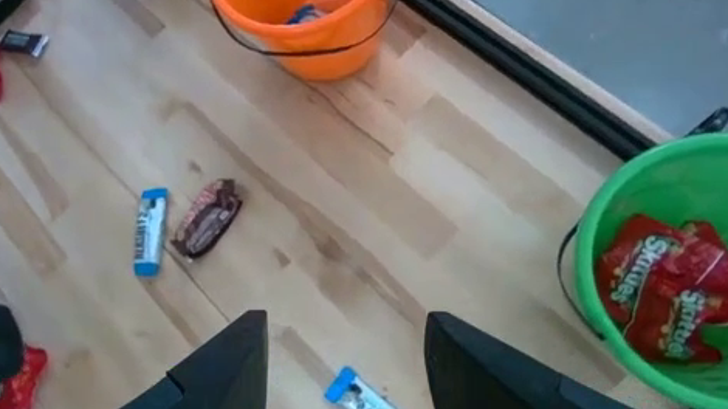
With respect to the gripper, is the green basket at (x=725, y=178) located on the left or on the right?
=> Hmm, right.
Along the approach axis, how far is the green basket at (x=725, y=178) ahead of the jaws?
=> Around 23.2 centimeters forward.
